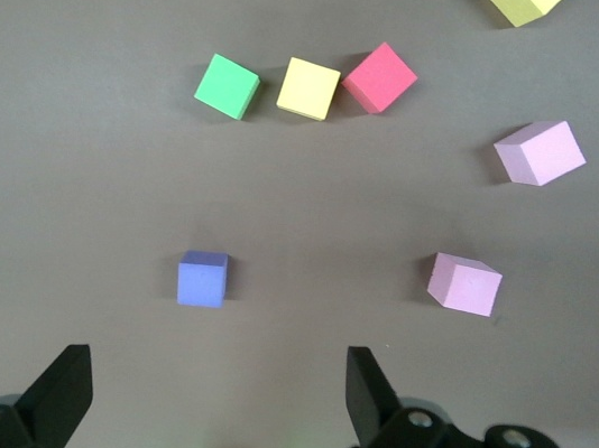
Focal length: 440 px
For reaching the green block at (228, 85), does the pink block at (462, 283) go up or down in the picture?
up
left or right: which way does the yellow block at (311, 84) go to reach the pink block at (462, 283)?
right
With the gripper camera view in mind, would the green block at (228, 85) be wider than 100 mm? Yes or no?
no
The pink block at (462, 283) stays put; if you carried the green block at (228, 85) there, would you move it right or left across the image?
right
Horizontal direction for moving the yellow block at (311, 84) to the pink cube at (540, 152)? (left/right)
right
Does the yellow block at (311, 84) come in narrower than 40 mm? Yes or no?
no
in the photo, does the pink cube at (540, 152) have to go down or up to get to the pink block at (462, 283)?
down
